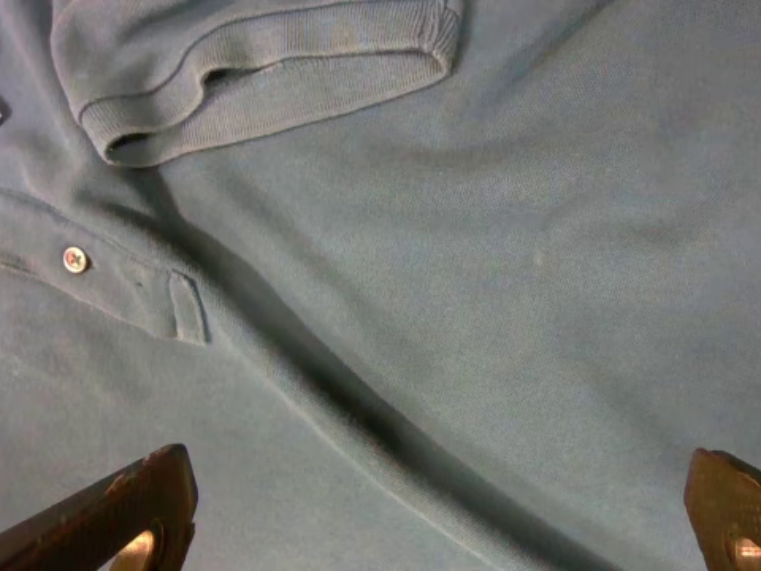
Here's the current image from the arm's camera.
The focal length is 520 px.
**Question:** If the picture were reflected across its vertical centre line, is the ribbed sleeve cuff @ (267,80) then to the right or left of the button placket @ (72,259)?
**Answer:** left

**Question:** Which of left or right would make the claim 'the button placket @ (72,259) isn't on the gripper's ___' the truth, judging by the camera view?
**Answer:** right

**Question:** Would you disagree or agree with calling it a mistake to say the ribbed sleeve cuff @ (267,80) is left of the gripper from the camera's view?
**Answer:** disagree

